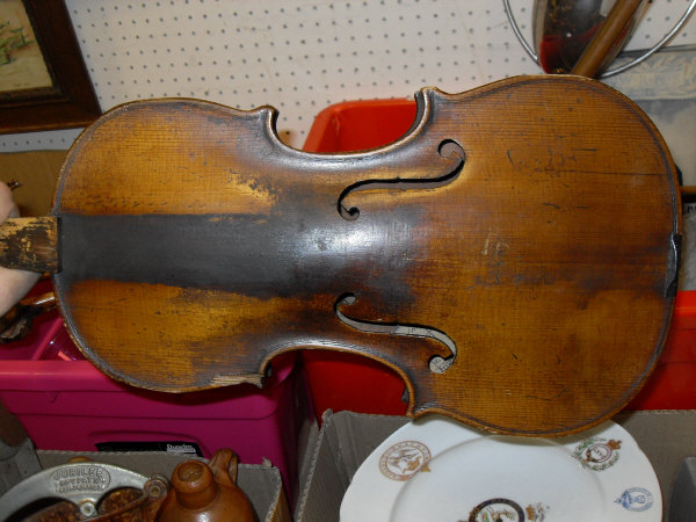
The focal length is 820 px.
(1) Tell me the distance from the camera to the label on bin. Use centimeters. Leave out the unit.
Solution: 60.9
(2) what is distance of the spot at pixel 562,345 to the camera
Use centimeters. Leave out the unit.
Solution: 46.1
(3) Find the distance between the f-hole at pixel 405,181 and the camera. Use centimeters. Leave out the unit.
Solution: 46.6
